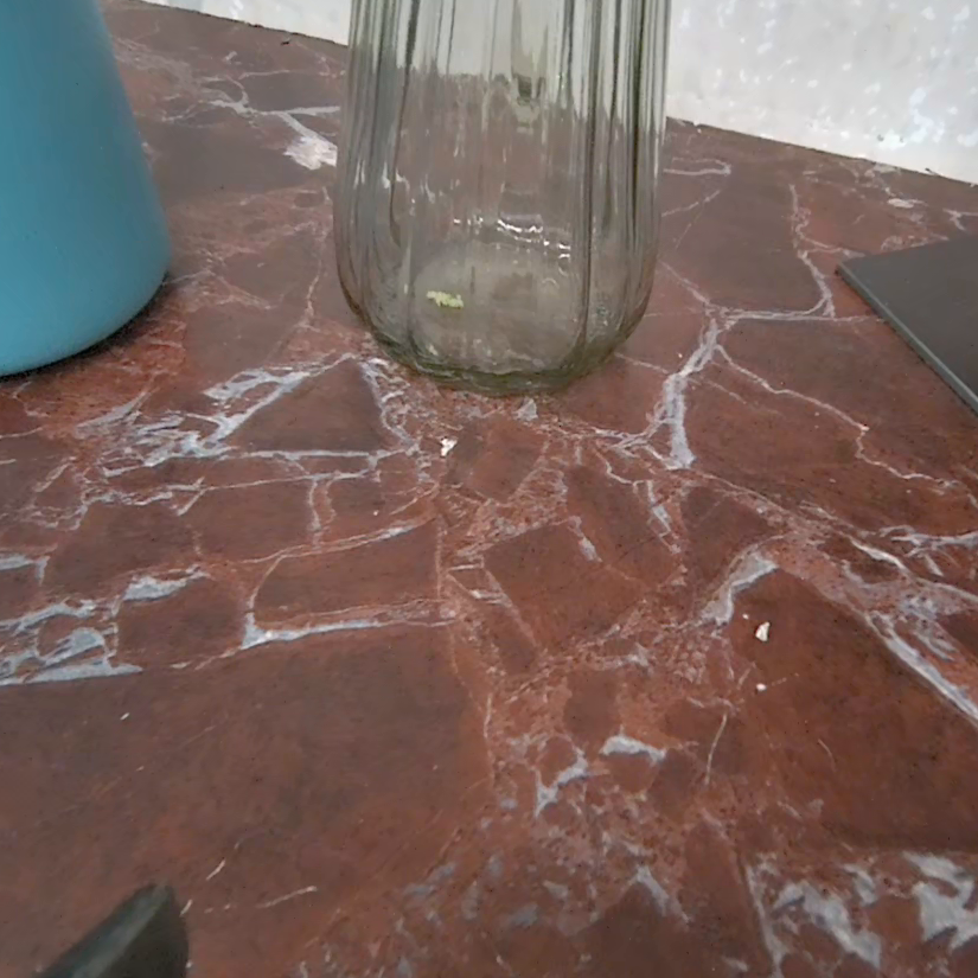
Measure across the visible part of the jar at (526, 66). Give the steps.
True size ≈ 8.0 cm
Endpoints: (351, 53), (663, 77)
Size in pixels = √((663 − 351)² + (77 − 53)²) = 313 px
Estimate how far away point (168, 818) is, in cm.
16.3
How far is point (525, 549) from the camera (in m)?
0.220
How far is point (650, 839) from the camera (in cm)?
17.5
